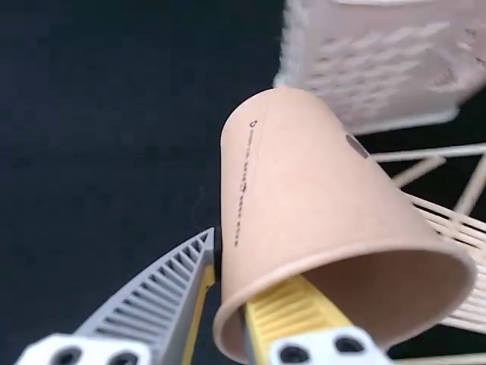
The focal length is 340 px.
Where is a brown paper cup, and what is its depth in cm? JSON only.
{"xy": [319, 227], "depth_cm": 8.7}
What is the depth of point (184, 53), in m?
0.305
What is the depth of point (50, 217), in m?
0.278
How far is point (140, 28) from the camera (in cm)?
31.5
